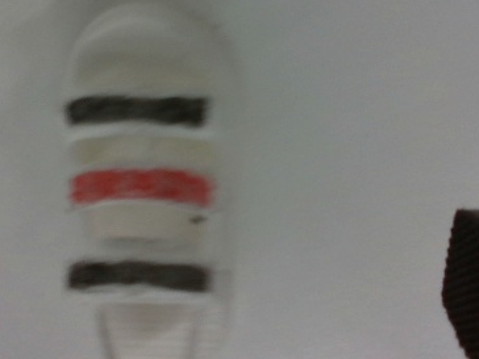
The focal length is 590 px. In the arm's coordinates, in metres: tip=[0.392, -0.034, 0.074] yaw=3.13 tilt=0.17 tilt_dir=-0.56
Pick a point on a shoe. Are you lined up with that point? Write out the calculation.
Shoe: pixel (140, 188)
Going straight down, the gripper lands at: (253, 146)
Offset right in the picture ≈ -0.028 m
Offset up in the picture ≈ 0.001 m
Picture right, in the arm's axes = (cos(yaw), sin(yaw)) = (cos(3.13), sin(3.13)) = (-1.000, 0.012)
Picture up, in the arm's axes = (-sin(yaw), cos(yaw)) = (-0.012, -1.000)
Move = offset right × picture right + offset up × picture up = -0.028 × (-1.000, 0.012) + 0.001 × (-0.012, -1.000) = (0.028, -0.001) m
Target = tip + move = (0.392, -0.034) + (0.028, -0.001) = (0.420, -0.035) m
Distance to move = √(0.028² + (-0.001)²) = 0.028 m
Lined up (within 0.02 m)? 0.028 ≥ 0.02, so no
